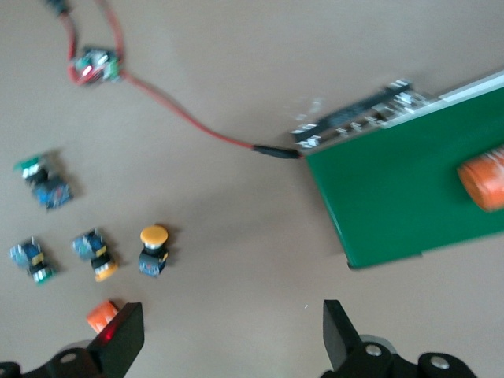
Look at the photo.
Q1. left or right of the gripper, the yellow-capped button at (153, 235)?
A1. It's left for the yellow-capped button at (153, 235).

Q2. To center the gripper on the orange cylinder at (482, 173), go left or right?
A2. Right, as far as I can tell.

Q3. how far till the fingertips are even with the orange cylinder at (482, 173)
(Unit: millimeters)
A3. Roughly 112 mm ahead of the tips.

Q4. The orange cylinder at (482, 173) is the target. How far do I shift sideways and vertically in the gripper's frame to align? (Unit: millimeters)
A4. Go 213 mm right and 69 mm up.

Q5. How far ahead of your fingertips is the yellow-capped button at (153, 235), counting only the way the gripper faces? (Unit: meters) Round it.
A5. Around 0.29 m forward.

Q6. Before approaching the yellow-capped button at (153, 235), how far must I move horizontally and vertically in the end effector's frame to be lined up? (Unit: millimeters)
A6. Move 140 mm left and 27 mm down.

